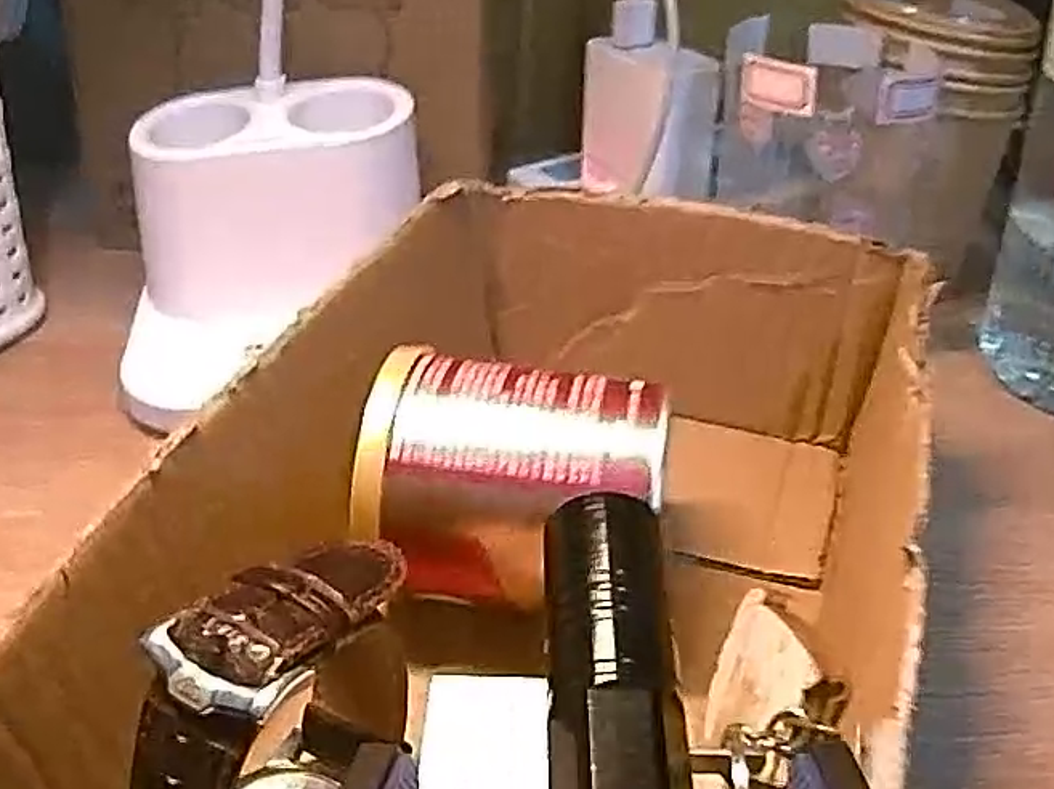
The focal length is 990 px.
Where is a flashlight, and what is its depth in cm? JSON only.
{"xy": [610, 743], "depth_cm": 13.4}
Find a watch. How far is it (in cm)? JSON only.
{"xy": [233, 695], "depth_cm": 13.1}
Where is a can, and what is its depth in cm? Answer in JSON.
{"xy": [522, 454], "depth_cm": 18.4}
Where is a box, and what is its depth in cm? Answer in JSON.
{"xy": [915, 486], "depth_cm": 16.3}
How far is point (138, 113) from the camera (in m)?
0.31
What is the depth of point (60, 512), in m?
0.24
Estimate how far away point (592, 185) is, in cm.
33.7
